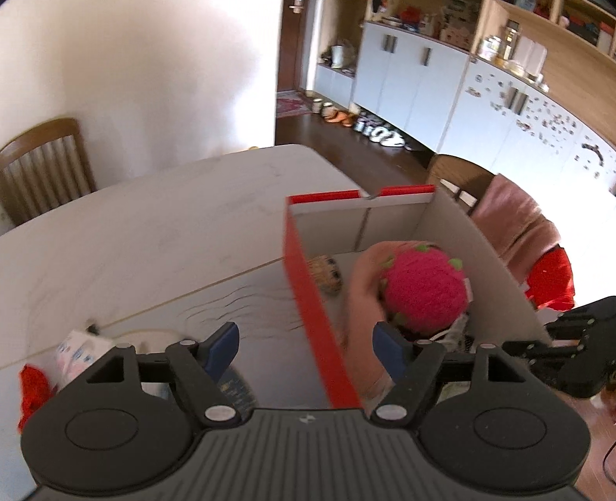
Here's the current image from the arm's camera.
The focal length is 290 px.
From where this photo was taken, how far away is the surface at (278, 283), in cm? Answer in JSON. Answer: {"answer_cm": 35.7}
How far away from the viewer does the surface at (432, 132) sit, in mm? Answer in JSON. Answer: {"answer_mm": 1855}
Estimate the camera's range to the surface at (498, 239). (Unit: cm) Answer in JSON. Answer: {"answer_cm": 57.3}
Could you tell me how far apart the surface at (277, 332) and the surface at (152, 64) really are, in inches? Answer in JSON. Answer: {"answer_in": 42.2}
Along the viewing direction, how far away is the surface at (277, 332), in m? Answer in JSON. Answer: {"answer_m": 0.313}
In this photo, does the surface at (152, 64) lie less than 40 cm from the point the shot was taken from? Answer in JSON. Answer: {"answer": false}
